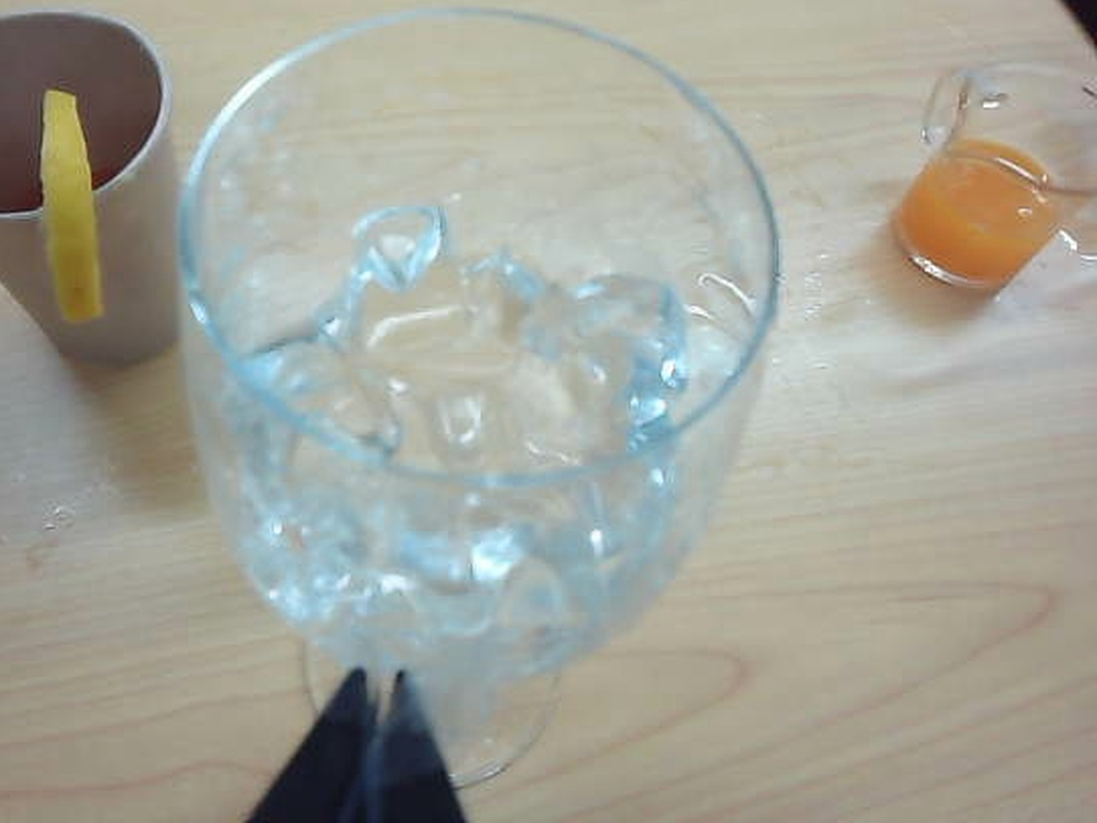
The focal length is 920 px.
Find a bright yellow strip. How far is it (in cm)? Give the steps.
Location: (67, 205)
Edge pixels: (56, 89), (79, 321)
Size in pixels = √((79 - 56)² + (321 - 89)²) = 233 px
True size ≈ 5.4 cm
Depth = focal length · true size / size in pixels = 920 · 5.4 / 233 = 21.3 cm
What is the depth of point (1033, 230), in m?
0.318
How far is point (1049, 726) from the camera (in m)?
0.266
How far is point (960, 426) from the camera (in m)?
0.316
